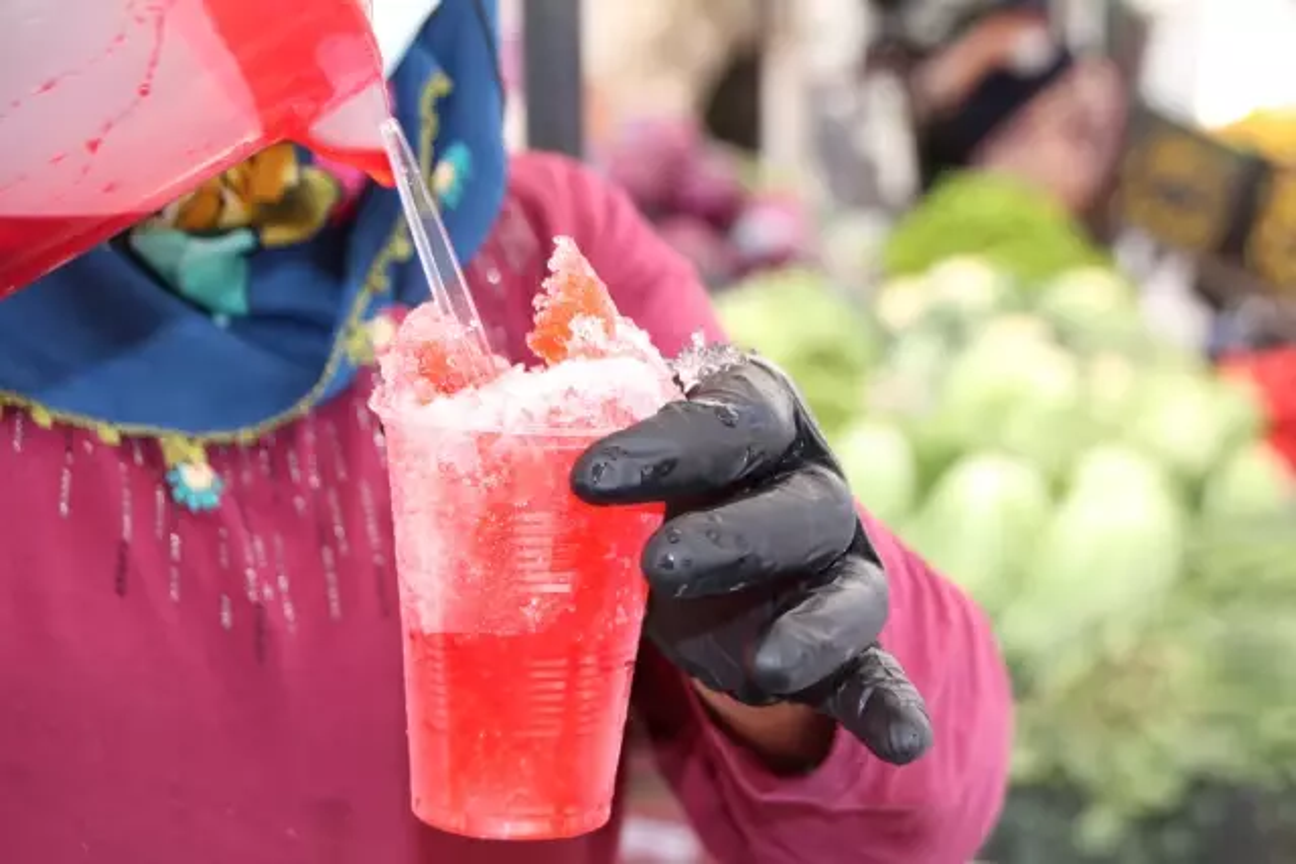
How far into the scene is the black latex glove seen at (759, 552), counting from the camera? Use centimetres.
about 63.0 centimetres
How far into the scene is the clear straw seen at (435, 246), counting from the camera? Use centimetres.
about 67.3 centimetres
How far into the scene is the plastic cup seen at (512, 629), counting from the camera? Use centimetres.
about 65.1 centimetres
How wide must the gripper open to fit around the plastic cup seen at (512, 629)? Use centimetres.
about 5.9 centimetres
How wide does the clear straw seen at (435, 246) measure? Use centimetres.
about 0.8 centimetres
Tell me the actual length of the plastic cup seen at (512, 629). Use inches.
about 4.0 inches
